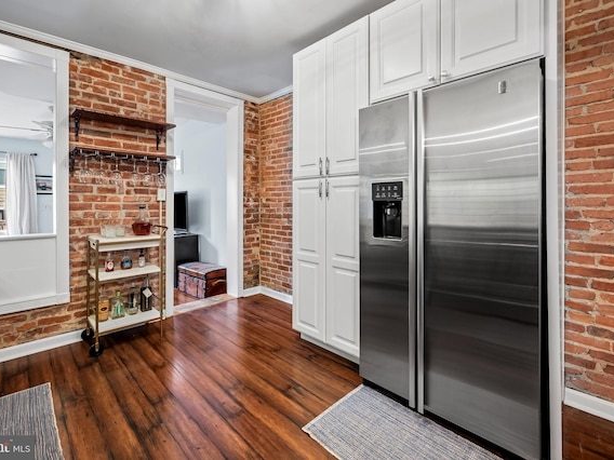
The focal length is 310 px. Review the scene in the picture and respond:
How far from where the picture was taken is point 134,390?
207 centimetres

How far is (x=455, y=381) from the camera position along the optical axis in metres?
1.64

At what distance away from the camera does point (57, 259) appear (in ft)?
8.87

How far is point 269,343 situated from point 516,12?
2.73 metres

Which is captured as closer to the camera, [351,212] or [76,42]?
[351,212]

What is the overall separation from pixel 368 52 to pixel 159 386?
268cm

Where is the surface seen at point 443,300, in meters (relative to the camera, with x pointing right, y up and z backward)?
(0.73, -0.38, -1.67)

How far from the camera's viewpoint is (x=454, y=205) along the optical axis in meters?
1.62

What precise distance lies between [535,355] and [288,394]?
1392mm

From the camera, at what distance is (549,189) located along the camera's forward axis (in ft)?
4.46

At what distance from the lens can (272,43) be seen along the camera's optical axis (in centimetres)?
276

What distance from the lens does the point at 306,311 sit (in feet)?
8.84

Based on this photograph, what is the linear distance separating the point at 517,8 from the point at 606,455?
2179 mm

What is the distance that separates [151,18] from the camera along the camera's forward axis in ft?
7.78

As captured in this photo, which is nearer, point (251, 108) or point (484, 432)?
point (484, 432)

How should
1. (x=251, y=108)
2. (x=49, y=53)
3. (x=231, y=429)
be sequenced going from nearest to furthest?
(x=231, y=429), (x=49, y=53), (x=251, y=108)

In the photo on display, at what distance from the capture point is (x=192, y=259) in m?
5.17

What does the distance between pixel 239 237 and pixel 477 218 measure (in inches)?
120

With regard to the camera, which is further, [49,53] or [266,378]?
[49,53]

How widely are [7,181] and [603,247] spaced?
8.73 metres

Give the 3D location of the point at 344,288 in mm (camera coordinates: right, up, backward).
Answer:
(281, -443, -2360)

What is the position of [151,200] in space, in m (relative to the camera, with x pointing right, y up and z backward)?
(-1.61, 0.31, -3.26)

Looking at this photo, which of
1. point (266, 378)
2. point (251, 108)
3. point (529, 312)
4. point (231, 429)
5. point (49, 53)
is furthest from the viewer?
point (251, 108)
